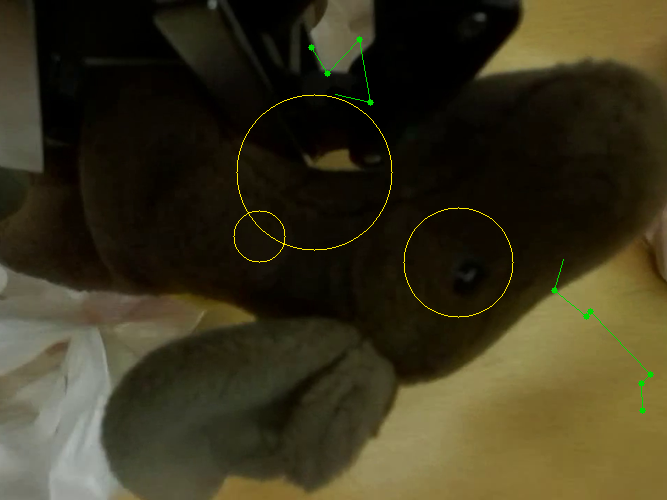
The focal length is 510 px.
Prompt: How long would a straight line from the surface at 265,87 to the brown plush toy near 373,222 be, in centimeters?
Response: ~3.5 centimeters.

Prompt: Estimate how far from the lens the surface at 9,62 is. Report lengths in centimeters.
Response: ~8.1 centimeters.

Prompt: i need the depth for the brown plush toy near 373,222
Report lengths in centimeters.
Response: ~10.7 centimeters.

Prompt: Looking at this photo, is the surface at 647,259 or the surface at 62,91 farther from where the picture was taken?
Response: The surface at 647,259.

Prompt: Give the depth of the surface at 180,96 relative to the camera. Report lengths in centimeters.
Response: ~10.4 centimeters.

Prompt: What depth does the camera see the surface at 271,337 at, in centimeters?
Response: ~9.6 centimeters.

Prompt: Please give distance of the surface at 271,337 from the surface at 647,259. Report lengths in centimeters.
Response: ~42.7 centimeters.

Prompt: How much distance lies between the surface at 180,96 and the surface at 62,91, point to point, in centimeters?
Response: ~2.2 centimeters.

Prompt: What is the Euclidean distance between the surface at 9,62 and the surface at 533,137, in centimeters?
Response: ~9.4 centimeters.

